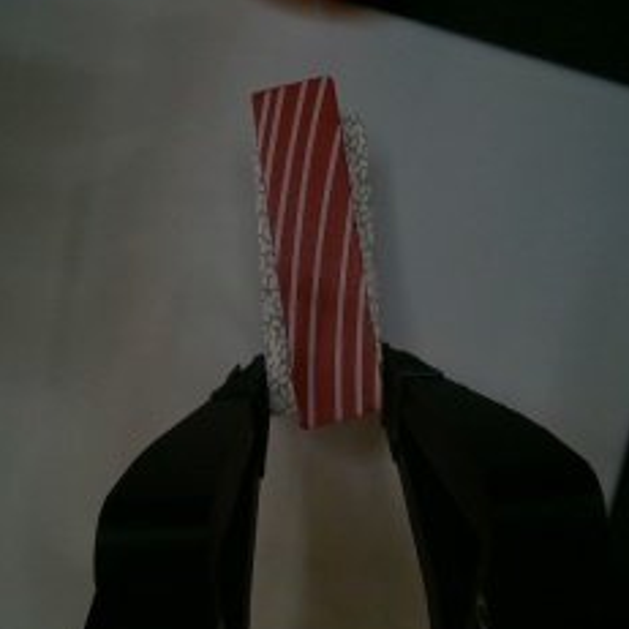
camera proximity pixel (42,104) vs the white sheet at (499,219) = the white sheet at (499,219)
sensor-to-sushi at (317,232) distance = 4.7 in
distance from camera to pixel (347,325) = 4.6 in
